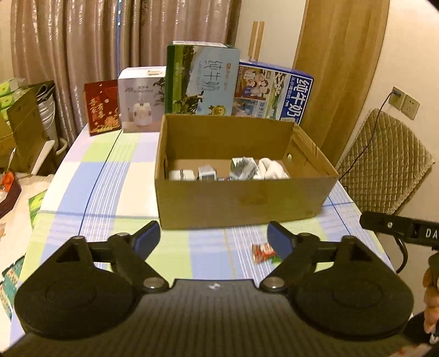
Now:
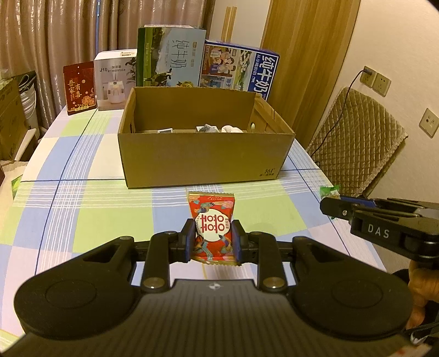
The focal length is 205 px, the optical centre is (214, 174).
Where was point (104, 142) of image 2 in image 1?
[131, 171]
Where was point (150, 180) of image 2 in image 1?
[187, 223]
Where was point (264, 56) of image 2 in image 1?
[298, 79]
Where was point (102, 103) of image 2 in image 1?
[127, 125]
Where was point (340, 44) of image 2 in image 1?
[369, 63]
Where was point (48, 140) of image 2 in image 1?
[69, 165]
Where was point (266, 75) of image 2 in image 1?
[300, 98]
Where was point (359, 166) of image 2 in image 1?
[386, 192]
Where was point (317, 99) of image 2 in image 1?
[346, 121]
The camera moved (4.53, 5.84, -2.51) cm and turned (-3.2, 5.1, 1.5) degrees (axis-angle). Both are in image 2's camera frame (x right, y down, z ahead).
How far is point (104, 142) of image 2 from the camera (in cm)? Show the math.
Match in image 1: (131, 171)
Lens distortion: too large to triangulate
Estimated depth ≈ 48.1 cm
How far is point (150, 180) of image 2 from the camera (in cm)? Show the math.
Match in image 1: (187, 223)
Lens distortion: small
Corrected for the turn = (187, 223) rotated by (3.2, -5.1, -1.5) degrees = (170, 213)
Disparity in y = 213 - 180 = 33 px
Pixels from centre = 213 - 174 = 39 px
Depth = (focal length · move down - pixels from centre · move ahead) / disparity = (205 · 5.84 - 39 · (-2.51)) / 33 = (1197.2 - (-97.89)) / 33 = 1295.09 / 33 = 39.2 cm
